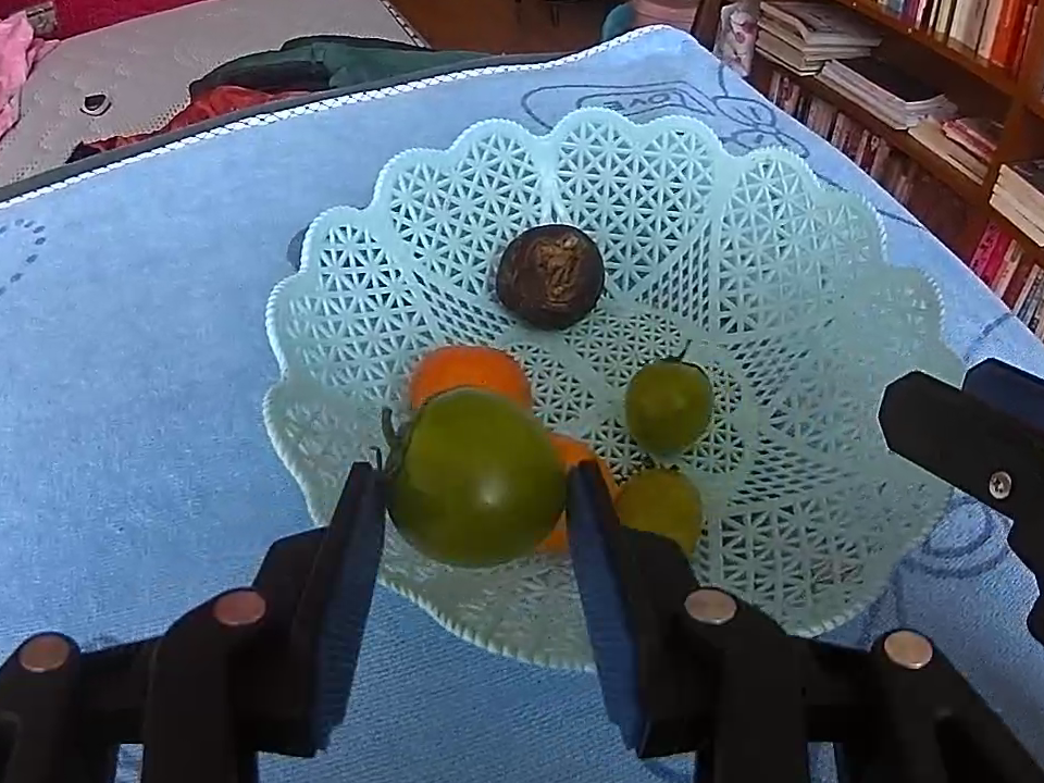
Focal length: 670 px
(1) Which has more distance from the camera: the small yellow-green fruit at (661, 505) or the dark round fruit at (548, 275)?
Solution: dark round fruit
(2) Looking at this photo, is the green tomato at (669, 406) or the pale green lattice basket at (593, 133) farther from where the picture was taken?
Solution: pale green lattice basket
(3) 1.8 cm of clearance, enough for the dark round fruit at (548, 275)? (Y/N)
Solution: N
